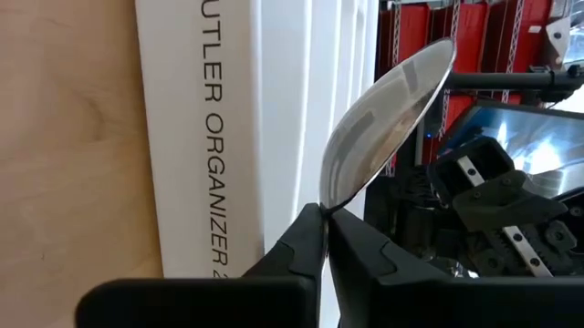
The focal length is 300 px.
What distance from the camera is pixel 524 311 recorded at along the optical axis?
0.116ft

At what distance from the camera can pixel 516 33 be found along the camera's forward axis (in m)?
1.593

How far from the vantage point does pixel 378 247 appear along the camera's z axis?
0.069 meters

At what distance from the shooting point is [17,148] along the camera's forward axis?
0.064 metres

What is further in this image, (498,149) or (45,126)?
(498,149)

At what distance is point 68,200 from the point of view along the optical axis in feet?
0.245

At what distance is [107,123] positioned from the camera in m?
0.082

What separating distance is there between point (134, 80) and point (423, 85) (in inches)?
3.48

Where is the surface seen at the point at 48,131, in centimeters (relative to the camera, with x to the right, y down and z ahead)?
(-5.8, -0.8, 6.9)

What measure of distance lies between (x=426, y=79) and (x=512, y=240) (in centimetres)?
22.0

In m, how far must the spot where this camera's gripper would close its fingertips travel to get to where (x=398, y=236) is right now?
0.325

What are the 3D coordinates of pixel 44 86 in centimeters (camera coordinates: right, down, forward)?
(-5.7, -1.9, 6.7)

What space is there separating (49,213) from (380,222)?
37.8 centimetres

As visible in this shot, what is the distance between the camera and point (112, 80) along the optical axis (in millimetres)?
82

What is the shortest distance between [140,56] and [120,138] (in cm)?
2.6

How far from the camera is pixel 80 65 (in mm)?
74

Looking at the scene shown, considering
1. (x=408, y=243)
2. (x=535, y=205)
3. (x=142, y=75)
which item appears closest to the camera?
(x=142, y=75)

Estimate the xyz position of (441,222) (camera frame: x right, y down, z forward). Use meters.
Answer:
(0.180, 0.069, 0.361)

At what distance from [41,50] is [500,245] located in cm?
30.5

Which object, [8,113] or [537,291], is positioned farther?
[8,113]

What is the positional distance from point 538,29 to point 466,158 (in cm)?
191.1

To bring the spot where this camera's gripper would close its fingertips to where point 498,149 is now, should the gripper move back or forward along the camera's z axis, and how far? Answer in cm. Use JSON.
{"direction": "forward", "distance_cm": 14.7}

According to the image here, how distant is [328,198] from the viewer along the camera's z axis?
0.099 m

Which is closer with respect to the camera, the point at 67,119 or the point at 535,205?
the point at 67,119

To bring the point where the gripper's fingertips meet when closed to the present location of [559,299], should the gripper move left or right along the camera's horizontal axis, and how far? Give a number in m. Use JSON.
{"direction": "right", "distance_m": 0.021}

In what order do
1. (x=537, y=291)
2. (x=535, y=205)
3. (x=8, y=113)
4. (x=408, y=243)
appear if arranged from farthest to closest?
(x=408, y=243), (x=535, y=205), (x=8, y=113), (x=537, y=291)

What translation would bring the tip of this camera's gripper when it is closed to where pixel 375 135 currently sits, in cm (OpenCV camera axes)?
(1.6, -2.9, -1.4)
